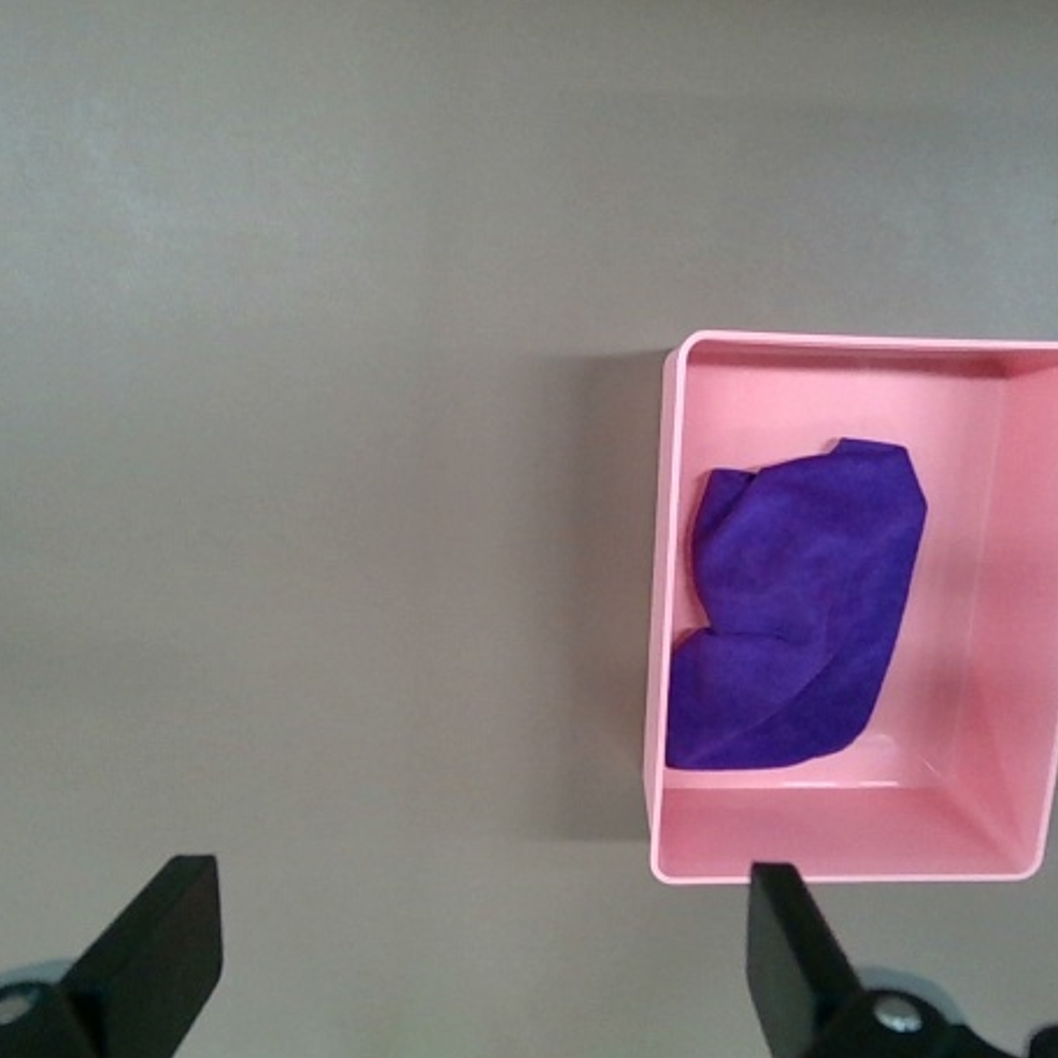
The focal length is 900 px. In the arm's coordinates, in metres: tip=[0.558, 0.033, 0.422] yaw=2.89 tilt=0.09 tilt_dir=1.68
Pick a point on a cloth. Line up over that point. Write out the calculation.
Cloth: pixel (808, 542)
Where the gripper would land: (507, 512)
Gap right in the image: about 0.188 m
Gap up in the image: about -0.018 m
Image right, in the arm's axes = (cos(yaw), sin(yaw)) = (cos(2.89), sin(2.89)) = (-0.969, 0.249)
Image up, in the arm's axes = (-sin(yaw), cos(yaw)) = (-0.249, -0.969)
Move = gap right * image right + gap up * image up = 0.188 * (-0.969, 0.249) + (-0.018) * (-0.249, -0.969) = (-0.178, 0.064) m
New position = tip + move = (0.558, 0.033) + (-0.178, 0.064) = (0.380, 0.097) m
Length of the move = sqrt((-0.178)^2 + 0.064^2) = 0.189 m
Already lined up (within 0.02 m)? 0.189 >= 0.02, so no
